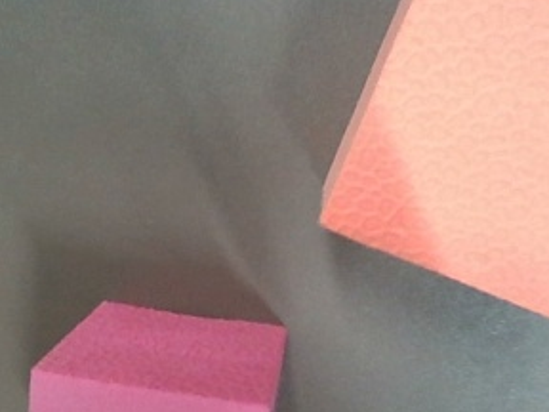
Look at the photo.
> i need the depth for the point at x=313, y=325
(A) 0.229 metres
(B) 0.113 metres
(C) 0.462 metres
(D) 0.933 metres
A
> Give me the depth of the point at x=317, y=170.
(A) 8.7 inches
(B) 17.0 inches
A
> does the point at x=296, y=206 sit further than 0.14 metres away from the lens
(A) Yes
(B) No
A
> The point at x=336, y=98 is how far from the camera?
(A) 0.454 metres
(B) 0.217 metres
B
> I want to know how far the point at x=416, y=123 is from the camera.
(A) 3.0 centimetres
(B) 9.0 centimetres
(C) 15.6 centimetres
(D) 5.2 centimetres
C
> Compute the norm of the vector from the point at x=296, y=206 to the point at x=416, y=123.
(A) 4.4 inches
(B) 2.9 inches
B
